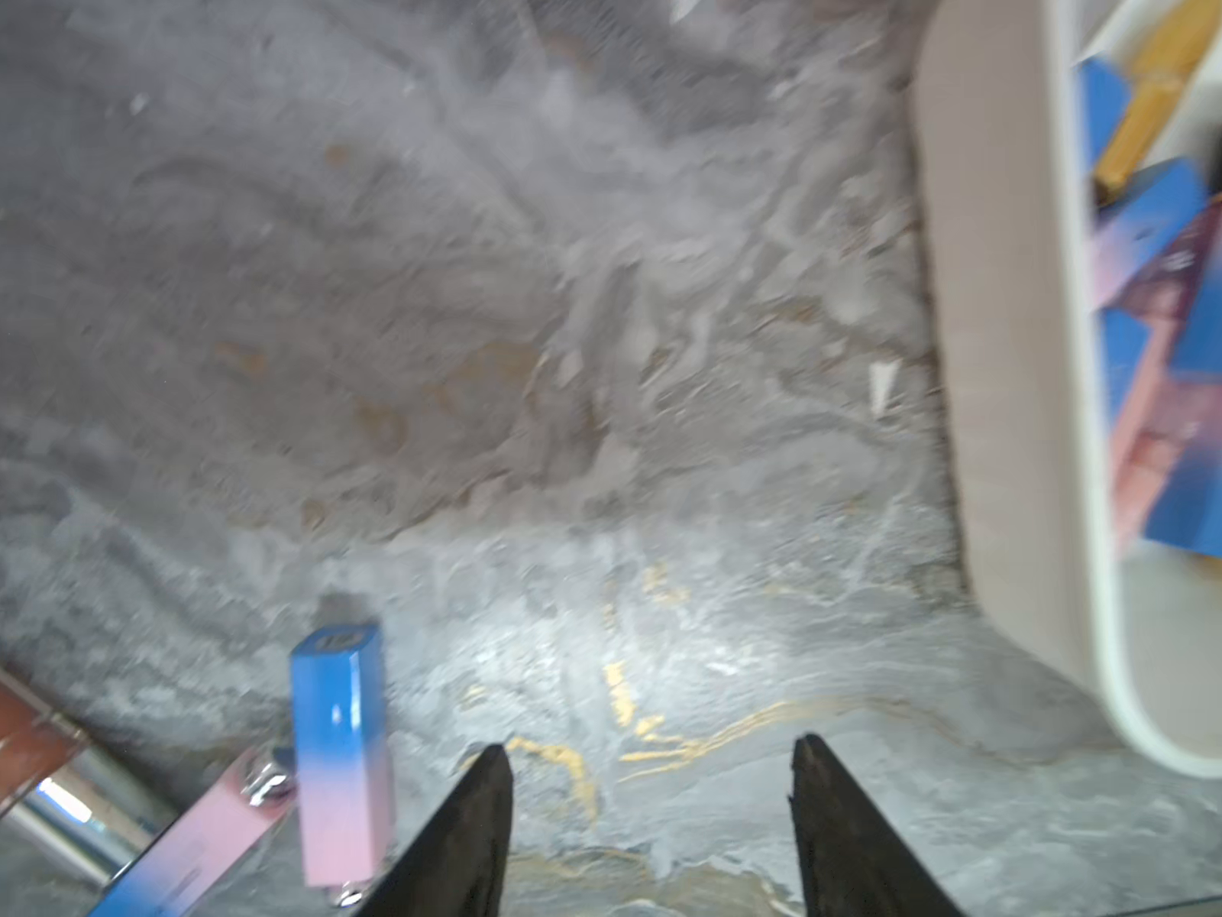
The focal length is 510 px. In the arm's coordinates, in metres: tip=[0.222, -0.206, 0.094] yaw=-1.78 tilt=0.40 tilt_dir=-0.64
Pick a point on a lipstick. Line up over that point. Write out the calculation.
Lipstick: pixel (63, 819)
Going straight down, the gripper lands at: (613, 601)
Offset right in the image: about -0.153 m
Offset up in the image: about -0.042 m
Image right, in the arm's axes = (cos(yaw), sin(yaw)) = (cos(-1.78), sin(-1.78)) = (-0.208, -0.978)
Image up, in the arm's axes = (-sin(yaw), cos(yaw)) = (0.978, -0.208)
Move = offset right * image right + offset up * image up = -0.153 * (-0.208, -0.978) + (-0.042) * (0.978, -0.208) = (-0.009, 0.158) m
New position = tip + move = (0.222, -0.206) + (-0.009, 0.158) = (0.213, -0.048) m
Length of the move = sqrt((-0.009)^2 + 0.158^2) = 0.158 m
Lined up before the move (within 0.02 m)? 0.158 >= 0.02, so no
